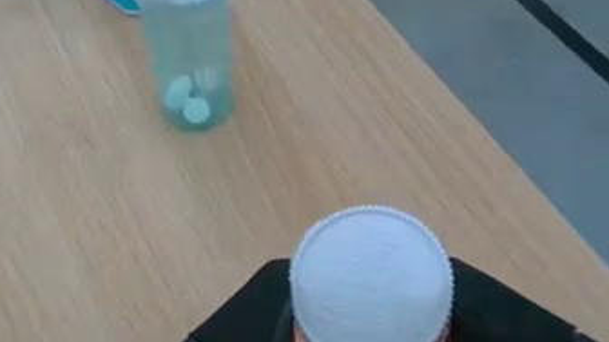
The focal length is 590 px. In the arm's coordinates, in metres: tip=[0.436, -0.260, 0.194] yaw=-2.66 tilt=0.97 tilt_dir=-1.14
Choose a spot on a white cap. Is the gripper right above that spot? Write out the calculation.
White cap: pixel (370, 285)
Going straight down, the gripper lands at: (373, 283)
Offset right in the picture ≈ -0.003 m
Offset up in the picture ≈ -0.008 m
Picture right, in the arm's axes = (cos(yaw), sin(yaw)) = (cos(-2.66), sin(-2.66)) = (-0.886, -0.463)
Picture up, in the arm's axes = (-sin(yaw), cos(yaw)) = (0.463, -0.886)
Move = offset right × picture right + offset up × picture up = -0.003 × (-0.886, -0.463) + (-0.008) × (0.463, -0.886) = (-0.001, 0.008) m
Target = tip + move = (0.436, -0.260) + (-0.001, 0.008) = (0.435, -0.252) m
Distance to move = √((-0.001)² + 0.008²) = 0.008 m
Lined up (within 0.02 m)? 0.008 < 0.02, so yes
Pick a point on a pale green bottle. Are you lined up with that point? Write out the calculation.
Pale green bottle: pixel (183, 37)
Going straight down, the gripper lands at: (373, 283)
Offset right in the picture ≈ -0.045 m
Offset up in the picture ≈ 0.071 m
Picture right, in the arm's axes = (cos(yaw), sin(yaw)) = (cos(-2.66), sin(-2.66)) = (-0.886, -0.463)
Picture up, in the arm's axes = (-sin(yaw), cos(yaw)) = (0.463, -0.886)
Move = offset right × picture right + offset up × picture up = -0.045 × (-0.886, -0.463) + 0.071 × (0.463, -0.886) = (0.073, -0.042) m
Target = tip + move = (0.436, -0.260) + (0.073, -0.042) = (0.509, -0.302) m
Distance to move = √(0.073² + (-0.042)²) = 0.084 m
Lined up (within 0.02 m)? 0.084 ≥ 0.02, so no
